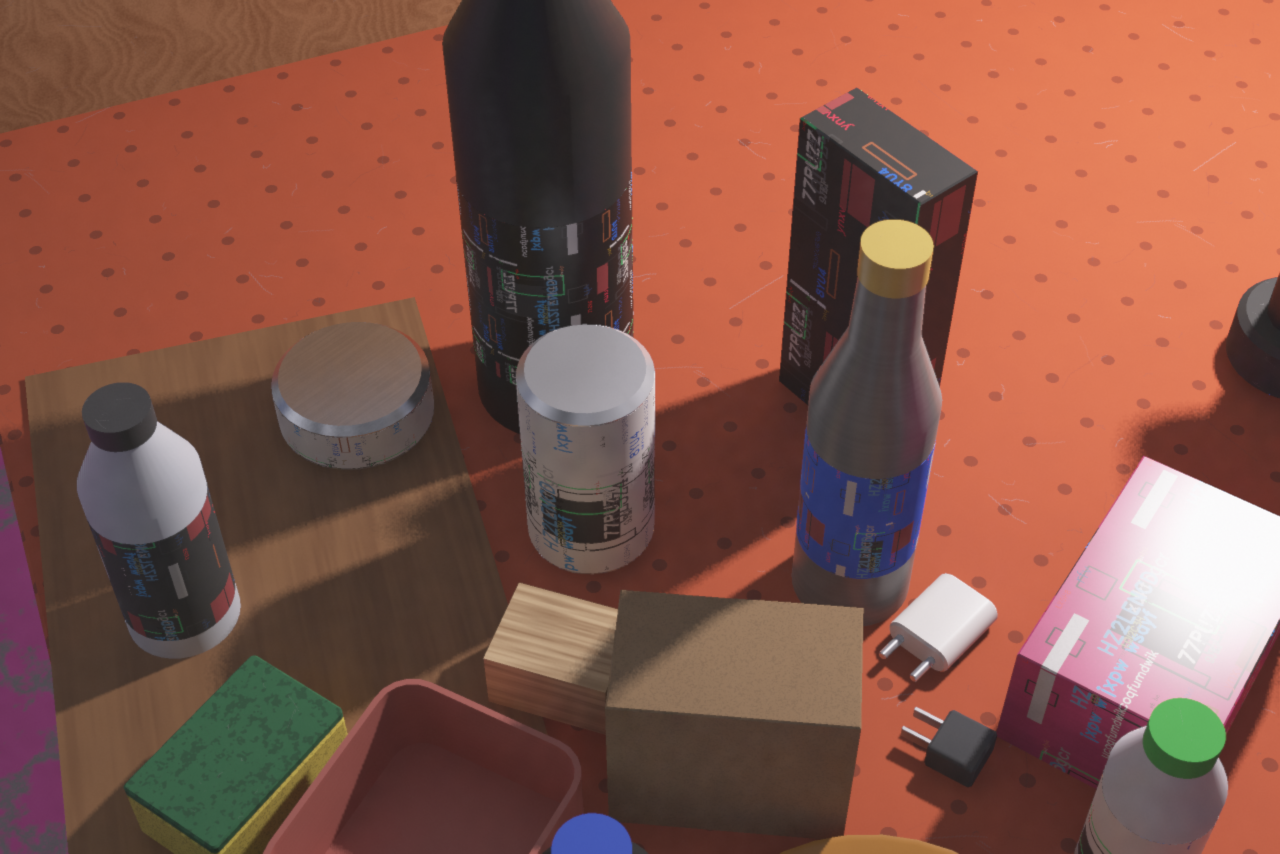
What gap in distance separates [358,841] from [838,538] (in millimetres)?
262

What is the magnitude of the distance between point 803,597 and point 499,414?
20.1 centimetres

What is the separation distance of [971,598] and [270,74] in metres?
0.607

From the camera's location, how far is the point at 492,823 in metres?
0.816

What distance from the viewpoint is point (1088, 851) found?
2.552 feet

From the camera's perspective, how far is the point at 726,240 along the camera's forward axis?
1085 mm

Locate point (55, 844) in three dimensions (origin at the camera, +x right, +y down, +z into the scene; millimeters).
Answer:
(-566, 405, 1731)

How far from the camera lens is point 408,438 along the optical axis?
3.144 feet

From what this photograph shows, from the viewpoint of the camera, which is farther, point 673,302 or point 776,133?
point 776,133

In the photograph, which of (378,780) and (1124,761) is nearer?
(1124,761)

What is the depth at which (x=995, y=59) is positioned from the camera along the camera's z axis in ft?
3.950

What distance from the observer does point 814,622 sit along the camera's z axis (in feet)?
2.557

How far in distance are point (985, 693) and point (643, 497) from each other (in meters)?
0.192

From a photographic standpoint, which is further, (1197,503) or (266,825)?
(1197,503)

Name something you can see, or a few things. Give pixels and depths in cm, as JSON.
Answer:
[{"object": "bottle", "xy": [1160, 785], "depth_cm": 72.0}]

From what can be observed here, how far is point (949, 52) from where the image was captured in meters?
1.209

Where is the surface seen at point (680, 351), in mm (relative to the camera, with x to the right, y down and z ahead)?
(23, -43, 1023)

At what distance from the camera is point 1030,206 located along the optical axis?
1.105 meters
